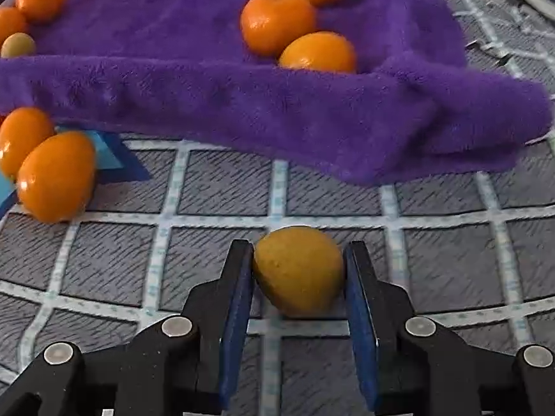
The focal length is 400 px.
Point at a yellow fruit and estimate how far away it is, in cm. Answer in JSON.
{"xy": [299, 278], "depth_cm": 10.3}
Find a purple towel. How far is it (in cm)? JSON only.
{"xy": [176, 82], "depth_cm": 15.1}
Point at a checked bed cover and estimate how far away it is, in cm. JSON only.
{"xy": [483, 229], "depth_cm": 13.6}
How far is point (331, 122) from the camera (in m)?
0.146
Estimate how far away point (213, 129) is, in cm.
16.2
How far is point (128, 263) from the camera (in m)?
0.130
